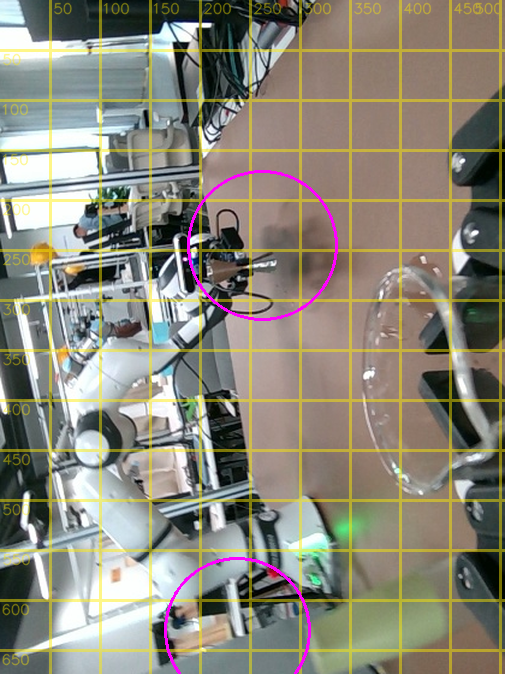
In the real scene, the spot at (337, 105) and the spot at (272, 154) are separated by 29.3 centimeters, point to point.
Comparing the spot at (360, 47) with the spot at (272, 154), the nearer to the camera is the spot at (360, 47).
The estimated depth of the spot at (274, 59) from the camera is 89.0 centimeters.
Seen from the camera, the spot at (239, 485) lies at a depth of 176.2 centimeters.
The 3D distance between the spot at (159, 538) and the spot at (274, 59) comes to 101.4 centimeters.
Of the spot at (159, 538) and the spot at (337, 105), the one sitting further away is the spot at (159, 538).
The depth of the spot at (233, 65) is 105.7 centimeters.
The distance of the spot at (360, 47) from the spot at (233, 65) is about 54.1 centimeters.
